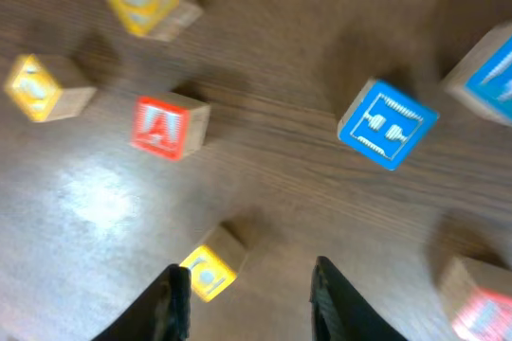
**Suppose a coordinate system puts the cube at pixel (171, 115) at a higher x than the block at pixel (386, 122). Toward which image side, left or right, does x increase?**
left

**Compared with the left side of the image, does the right side show more or less of the cube at pixel (171, 115)?**
less

**Suppose a toy car drives from the block at pixel (386, 122) straight to the photo's right side. Does it have to cross the middle of the photo?**
no

